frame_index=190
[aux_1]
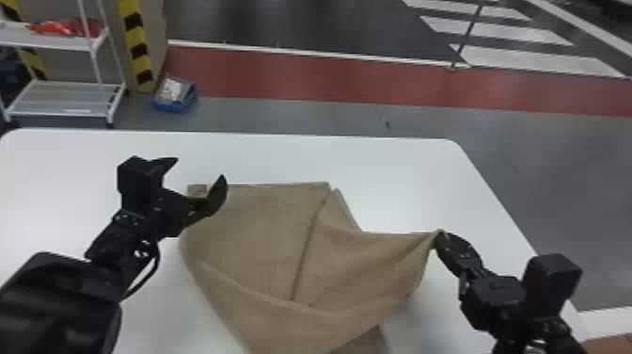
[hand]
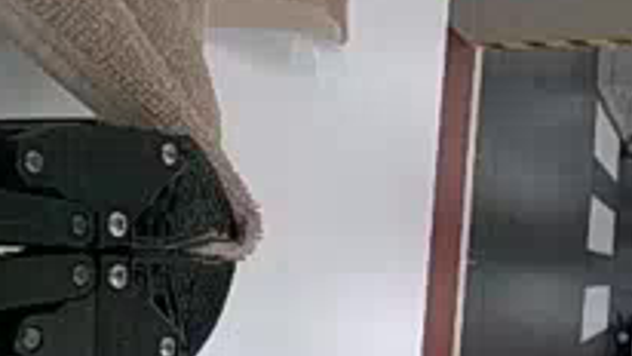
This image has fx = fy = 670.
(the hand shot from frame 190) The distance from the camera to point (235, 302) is 39 cm.
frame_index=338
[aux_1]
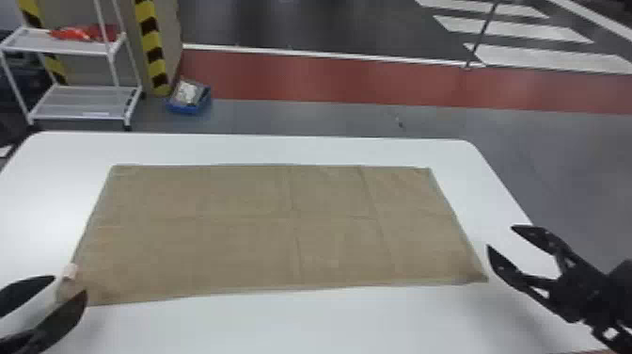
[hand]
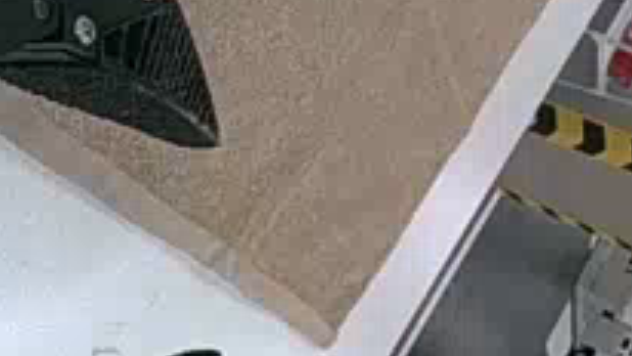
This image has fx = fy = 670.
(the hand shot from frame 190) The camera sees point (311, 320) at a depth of 46 cm.
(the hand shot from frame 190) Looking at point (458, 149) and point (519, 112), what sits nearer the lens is point (458, 149).
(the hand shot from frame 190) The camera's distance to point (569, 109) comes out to 512 cm.
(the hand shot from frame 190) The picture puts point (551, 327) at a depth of 491 cm.
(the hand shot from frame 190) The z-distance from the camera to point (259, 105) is 41 cm.
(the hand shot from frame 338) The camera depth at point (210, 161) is 31 cm.
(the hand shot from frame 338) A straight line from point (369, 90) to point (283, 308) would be 14 cm long.
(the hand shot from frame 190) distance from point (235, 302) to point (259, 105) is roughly 11 cm
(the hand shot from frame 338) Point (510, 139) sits 63 cm from the camera.
